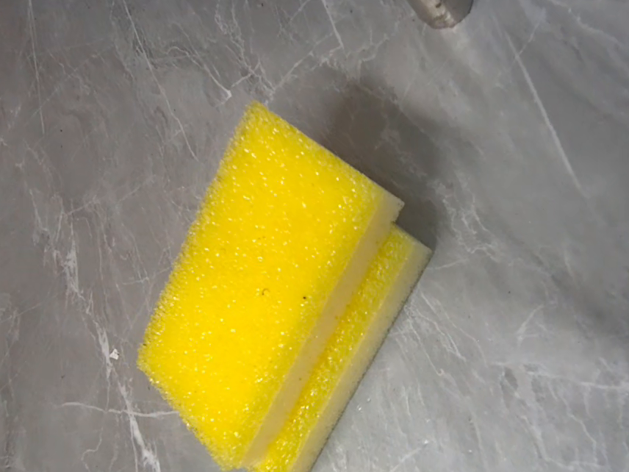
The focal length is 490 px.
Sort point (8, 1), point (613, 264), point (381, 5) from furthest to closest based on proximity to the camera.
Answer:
point (8, 1), point (381, 5), point (613, 264)

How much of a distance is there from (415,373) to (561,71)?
121mm

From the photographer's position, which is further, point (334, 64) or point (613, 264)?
point (334, 64)

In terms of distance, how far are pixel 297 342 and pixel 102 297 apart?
185mm

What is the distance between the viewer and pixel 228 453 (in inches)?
7.40

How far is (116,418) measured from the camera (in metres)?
0.303

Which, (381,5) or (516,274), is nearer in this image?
(516,274)

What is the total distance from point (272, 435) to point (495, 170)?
130 mm

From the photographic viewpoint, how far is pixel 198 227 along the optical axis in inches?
8.34

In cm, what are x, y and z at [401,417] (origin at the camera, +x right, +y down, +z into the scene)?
(3.5, 6.9, 19.3)

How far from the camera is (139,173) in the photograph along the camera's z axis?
0.317 m

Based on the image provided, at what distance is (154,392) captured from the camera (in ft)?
0.939

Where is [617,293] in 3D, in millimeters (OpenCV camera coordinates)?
(102, 18, 149)

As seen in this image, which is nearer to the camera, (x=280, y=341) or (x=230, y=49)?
(x=280, y=341)

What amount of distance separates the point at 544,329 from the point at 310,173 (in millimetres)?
98

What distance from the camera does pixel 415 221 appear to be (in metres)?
0.201

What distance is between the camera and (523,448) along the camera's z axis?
0.160 metres

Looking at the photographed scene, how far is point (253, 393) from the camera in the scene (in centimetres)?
18.4

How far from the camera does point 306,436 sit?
0.656 ft

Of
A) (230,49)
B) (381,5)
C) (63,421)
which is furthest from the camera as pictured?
(63,421)

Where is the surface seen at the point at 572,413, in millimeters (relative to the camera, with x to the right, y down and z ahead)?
(89, 57, 152)

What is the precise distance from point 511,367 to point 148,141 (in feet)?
0.780

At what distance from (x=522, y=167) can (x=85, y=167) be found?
0.275m
